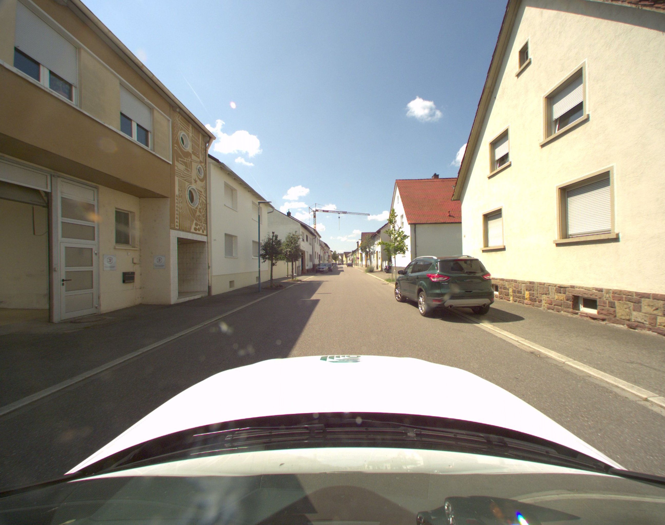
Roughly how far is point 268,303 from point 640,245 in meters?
10.3

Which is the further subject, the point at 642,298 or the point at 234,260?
the point at 234,260

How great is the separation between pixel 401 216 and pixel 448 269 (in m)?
19.5

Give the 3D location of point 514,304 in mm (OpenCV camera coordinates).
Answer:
(5841, 1404, 8189)

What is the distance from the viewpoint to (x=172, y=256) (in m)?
9.38

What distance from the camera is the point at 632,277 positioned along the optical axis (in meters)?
4.94

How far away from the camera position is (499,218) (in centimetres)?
945

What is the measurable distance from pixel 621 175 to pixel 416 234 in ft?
54.2

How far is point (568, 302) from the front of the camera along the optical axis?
636cm

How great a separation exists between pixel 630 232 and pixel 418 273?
434cm

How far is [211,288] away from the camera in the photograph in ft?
39.1

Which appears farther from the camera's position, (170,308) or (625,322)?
(170,308)

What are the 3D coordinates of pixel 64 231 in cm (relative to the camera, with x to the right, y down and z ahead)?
(-737, -80, 672)

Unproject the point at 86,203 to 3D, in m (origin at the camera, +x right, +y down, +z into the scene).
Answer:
(-7.64, -1.72, 7.58)

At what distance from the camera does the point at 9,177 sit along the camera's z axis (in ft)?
18.4

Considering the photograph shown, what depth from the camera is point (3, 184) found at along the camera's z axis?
5694 mm

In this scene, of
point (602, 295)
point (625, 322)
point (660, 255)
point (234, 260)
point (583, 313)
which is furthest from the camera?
point (234, 260)

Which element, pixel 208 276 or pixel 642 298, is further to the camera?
pixel 208 276

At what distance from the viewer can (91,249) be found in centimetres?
744

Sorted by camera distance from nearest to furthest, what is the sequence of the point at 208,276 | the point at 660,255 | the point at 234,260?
the point at 660,255 → the point at 208,276 → the point at 234,260

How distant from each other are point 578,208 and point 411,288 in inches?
182

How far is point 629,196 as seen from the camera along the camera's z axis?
4.96 m

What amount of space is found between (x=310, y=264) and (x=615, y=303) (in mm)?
37425
